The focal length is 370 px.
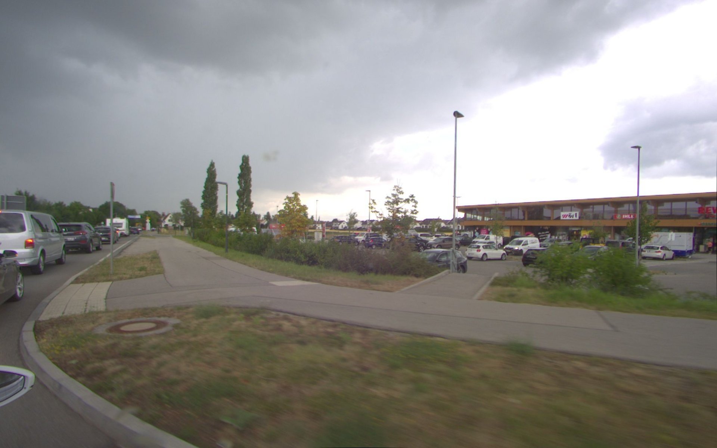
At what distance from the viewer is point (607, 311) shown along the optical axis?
693 cm

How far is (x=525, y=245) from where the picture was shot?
129ft

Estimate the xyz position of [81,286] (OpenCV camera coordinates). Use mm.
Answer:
(-6769, 1318, 8947)

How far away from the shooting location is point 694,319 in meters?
6.38

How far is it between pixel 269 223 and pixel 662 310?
39993 millimetres

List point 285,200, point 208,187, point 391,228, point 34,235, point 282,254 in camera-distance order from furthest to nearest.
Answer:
1. point 208,187
2. point 285,200
3. point 282,254
4. point 391,228
5. point 34,235

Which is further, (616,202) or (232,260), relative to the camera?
(616,202)

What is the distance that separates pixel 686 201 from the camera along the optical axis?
55.7 meters

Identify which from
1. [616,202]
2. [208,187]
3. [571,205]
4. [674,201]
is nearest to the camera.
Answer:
[674,201]

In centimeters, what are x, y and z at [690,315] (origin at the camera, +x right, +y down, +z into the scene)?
(600, 147, 663)

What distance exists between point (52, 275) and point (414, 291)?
430 inches

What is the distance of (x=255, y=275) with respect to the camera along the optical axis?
447 inches

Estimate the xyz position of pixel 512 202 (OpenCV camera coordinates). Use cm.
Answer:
(3307, -574, 7880)

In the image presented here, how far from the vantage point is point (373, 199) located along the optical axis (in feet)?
54.9

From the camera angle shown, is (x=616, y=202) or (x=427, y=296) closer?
(x=427, y=296)

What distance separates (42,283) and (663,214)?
2926 inches

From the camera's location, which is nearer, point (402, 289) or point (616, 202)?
point (402, 289)

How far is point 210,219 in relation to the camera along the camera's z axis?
6473cm

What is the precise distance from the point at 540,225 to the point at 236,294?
226 ft

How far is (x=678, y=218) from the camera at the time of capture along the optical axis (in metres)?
56.2

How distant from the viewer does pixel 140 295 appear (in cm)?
768

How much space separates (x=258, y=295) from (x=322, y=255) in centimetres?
1287

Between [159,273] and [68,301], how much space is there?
13.3 feet
